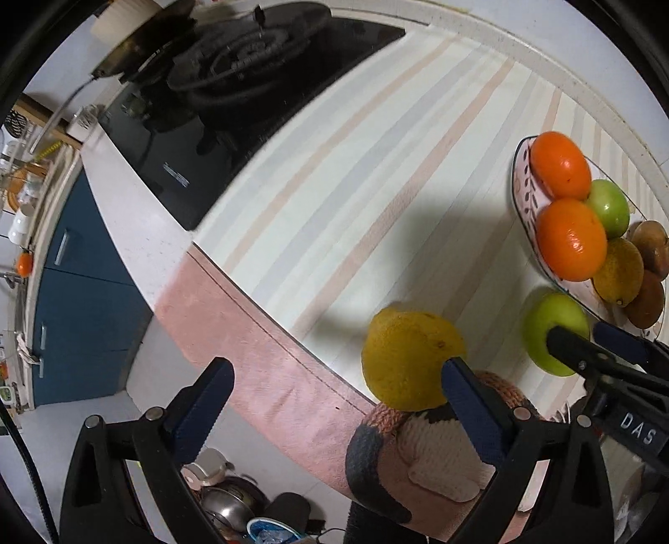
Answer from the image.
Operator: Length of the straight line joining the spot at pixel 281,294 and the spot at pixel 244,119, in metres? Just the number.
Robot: 0.202
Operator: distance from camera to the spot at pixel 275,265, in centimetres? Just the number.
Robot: 20.2
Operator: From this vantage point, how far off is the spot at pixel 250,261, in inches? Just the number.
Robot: 8.1
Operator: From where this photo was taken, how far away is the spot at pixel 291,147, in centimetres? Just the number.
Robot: 21.6
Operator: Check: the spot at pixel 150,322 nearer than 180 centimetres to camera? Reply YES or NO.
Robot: YES
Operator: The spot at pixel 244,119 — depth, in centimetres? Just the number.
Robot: 23.0
